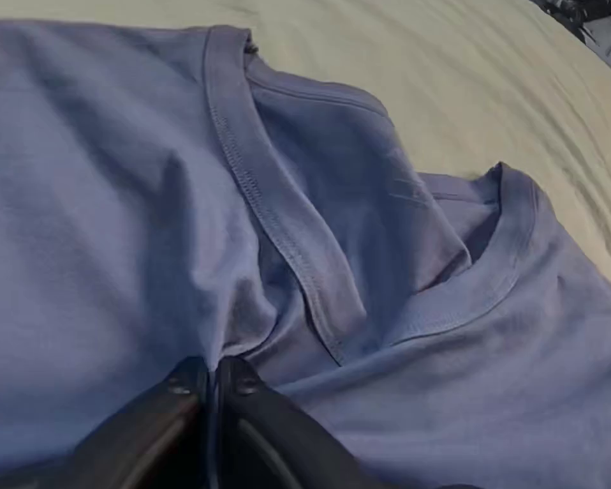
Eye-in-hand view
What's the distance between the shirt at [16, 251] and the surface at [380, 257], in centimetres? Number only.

15.2

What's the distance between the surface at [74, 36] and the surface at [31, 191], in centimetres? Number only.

10.2

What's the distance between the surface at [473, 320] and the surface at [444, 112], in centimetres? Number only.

11.9

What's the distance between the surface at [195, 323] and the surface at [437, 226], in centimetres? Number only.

11.1

